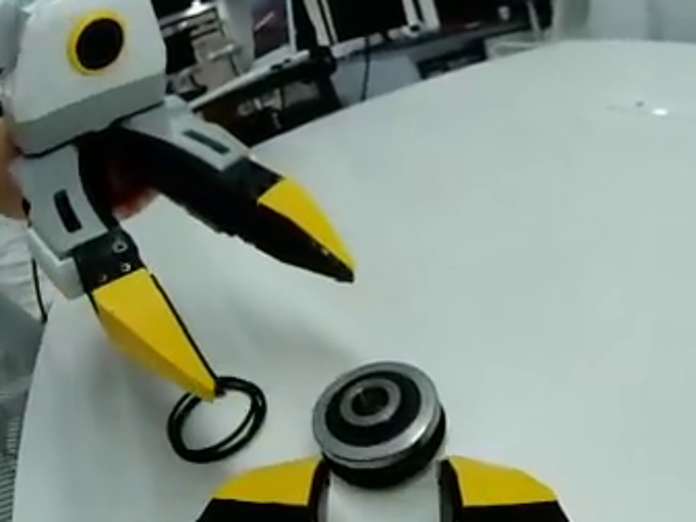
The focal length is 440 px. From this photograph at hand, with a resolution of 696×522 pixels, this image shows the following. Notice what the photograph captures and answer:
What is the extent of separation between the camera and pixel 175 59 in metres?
2.765

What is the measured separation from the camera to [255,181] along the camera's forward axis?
0.175 m

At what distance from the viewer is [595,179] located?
25.0cm

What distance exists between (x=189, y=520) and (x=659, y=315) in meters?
0.194

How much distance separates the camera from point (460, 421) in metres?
0.137

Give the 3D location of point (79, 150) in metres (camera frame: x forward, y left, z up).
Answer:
(0.159, 0.117, 0.046)

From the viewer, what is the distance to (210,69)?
10.795ft

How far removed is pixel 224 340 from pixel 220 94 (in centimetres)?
55.4

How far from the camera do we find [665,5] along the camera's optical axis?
1205mm

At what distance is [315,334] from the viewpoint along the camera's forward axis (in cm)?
20.4

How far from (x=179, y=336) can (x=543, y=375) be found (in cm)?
12.3

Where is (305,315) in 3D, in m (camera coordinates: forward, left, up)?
(0.220, 0.022, -0.028)

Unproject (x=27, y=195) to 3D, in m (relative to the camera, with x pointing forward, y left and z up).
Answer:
(0.135, 0.125, 0.023)

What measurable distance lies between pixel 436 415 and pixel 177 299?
0.210 m

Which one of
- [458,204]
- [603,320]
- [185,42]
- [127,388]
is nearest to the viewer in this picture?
[603,320]

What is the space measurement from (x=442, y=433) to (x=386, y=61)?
1920 mm

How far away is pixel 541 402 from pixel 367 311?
0.096 metres

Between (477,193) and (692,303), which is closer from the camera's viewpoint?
(692,303)

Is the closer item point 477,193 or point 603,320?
point 603,320

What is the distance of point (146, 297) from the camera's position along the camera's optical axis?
0.424ft

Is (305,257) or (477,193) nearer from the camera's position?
(305,257)

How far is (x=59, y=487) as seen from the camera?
152 millimetres

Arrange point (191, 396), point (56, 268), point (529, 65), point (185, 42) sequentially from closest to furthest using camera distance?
1. point (56, 268)
2. point (191, 396)
3. point (529, 65)
4. point (185, 42)
